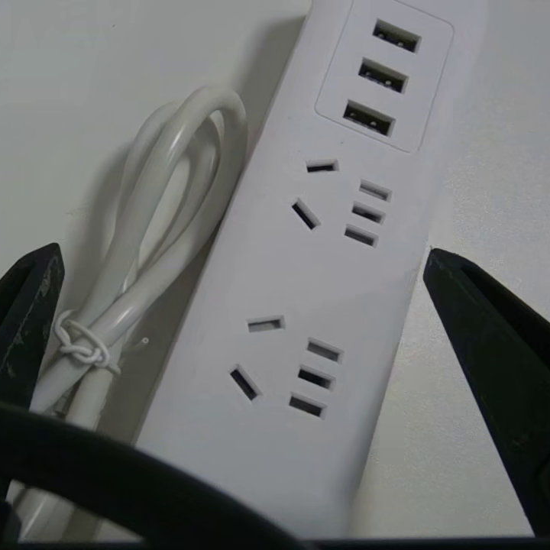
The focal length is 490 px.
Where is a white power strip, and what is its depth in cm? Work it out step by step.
Location: (299, 268)
Edges: (223, 221), (416, 274)
Size in the image = √((416 − 223)² + (274 − 221)²) = 200 px
Physical size ≈ 4.7 cm
Distance = focal length × physical size / size in the image = 490 × 4.7 / 200 = 11.5 cm
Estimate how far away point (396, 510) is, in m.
0.131
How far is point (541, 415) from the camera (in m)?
0.081
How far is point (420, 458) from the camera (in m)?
0.134
